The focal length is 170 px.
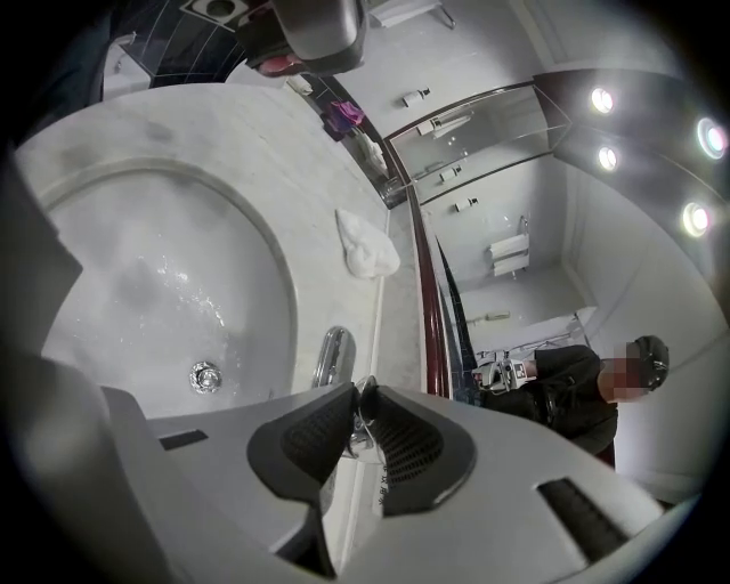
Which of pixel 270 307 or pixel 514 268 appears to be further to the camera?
pixel 514 268

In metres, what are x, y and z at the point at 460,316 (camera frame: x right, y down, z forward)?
(0.952, 0.215, 1.625)

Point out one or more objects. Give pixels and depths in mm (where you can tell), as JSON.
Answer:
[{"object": "handle", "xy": [358, 429]}, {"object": "spout", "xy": [332, 356], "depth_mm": 227}, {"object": "drain", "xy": [205, 375]}]

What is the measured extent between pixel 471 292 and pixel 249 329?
1.940 metres

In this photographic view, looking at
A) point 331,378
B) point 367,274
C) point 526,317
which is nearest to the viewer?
point 331,378

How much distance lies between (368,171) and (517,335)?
1.780m

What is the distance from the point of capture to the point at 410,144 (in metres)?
1.206

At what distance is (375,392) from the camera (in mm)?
96

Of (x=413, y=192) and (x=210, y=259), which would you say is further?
(x=413, y=192)

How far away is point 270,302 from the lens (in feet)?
0.597

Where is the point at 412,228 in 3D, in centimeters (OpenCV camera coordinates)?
(13.9, -20.4, 49.9)

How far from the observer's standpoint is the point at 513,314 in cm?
127.7

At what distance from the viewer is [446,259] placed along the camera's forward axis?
1.466 m

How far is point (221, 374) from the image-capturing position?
4.68 inches

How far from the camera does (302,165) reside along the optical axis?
0.293 metres

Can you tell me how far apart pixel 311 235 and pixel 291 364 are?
0.199 m

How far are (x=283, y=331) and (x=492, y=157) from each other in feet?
4.725

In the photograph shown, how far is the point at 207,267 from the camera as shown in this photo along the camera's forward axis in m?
0.131
